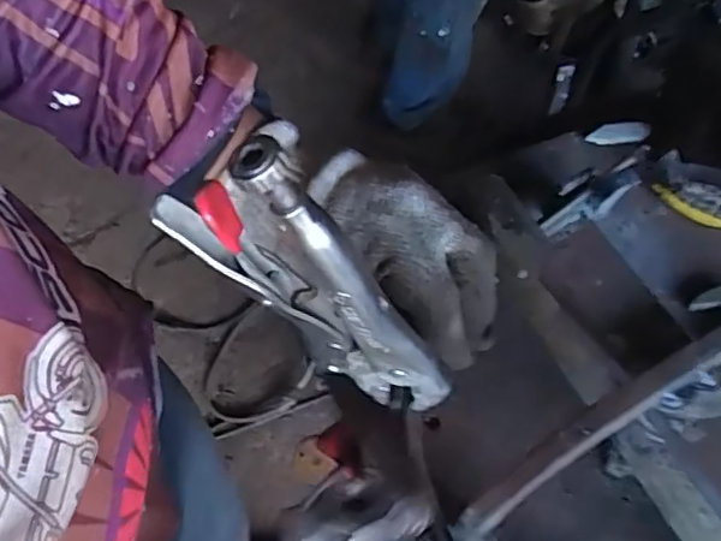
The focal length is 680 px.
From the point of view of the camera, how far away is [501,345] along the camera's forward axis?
1.210 ft

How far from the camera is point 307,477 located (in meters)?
1.176

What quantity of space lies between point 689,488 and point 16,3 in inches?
13.36

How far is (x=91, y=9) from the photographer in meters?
0.290

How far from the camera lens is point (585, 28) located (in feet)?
5.251

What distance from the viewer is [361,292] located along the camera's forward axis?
23.3cm

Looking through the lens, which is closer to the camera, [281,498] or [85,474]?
[85,474]

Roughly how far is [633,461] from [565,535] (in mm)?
50

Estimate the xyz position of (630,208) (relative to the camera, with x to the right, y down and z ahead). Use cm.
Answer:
(16.6, -3.8, 42.2)

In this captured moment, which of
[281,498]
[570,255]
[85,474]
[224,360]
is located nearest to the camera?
[85,474]

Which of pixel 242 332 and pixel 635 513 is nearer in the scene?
pixel 635 513

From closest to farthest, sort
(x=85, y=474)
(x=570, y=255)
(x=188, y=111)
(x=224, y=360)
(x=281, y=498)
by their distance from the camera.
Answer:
(x=85, y=474)
(x=570, y=255)
(x=188, y=111)
(x=281, y=498)
(x=224, y=360)

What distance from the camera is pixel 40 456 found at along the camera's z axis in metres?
0.232

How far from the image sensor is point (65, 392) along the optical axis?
24.1 centimetres

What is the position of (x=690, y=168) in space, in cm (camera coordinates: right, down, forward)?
(15.0, -4.6, 31.1)

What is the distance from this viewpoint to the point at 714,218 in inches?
16.04

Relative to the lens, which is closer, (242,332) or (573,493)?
(573,493)

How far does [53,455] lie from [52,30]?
174mm

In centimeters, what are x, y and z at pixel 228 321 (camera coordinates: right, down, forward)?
(-25.1, 9.8, 130.7)

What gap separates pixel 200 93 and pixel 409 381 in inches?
6.32

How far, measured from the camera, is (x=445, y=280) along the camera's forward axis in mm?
322

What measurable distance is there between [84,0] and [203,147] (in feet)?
0.252

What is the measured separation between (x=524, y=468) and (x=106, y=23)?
0.821 ft
